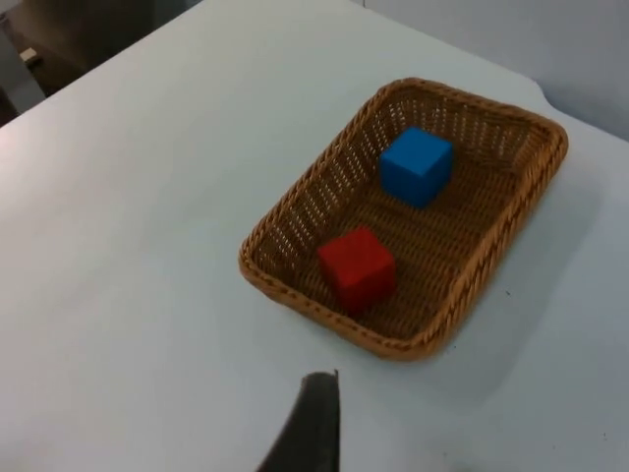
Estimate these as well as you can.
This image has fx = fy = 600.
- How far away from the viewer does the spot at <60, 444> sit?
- Roughly 507 mm.
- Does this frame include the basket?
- Yes.
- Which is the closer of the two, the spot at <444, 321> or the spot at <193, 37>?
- The spot at <444, 321>.
